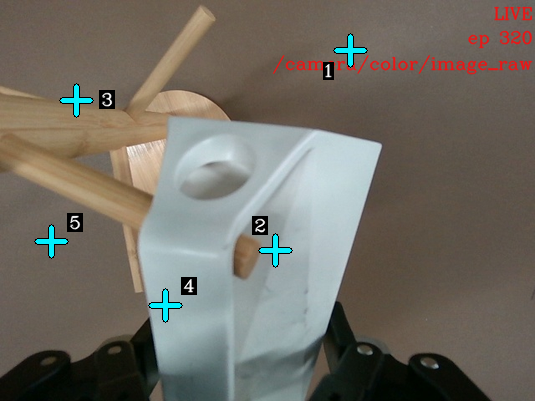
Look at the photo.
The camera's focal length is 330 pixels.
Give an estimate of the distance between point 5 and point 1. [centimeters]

37.8

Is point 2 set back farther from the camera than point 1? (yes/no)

no

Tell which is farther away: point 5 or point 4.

point 5

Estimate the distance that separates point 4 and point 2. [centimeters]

4.6

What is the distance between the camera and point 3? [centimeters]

32.0

